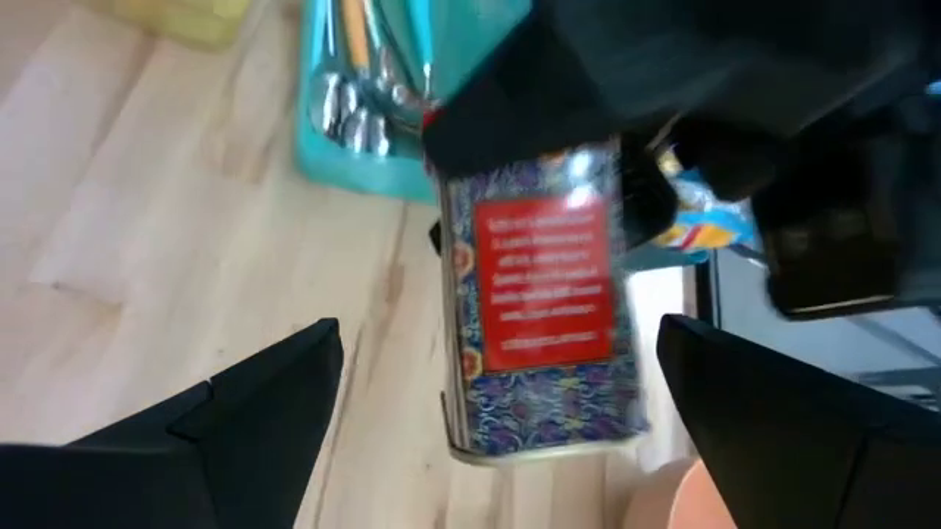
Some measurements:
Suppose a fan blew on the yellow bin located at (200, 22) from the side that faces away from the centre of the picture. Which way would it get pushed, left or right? Right
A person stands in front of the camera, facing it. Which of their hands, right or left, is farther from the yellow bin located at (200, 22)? Left
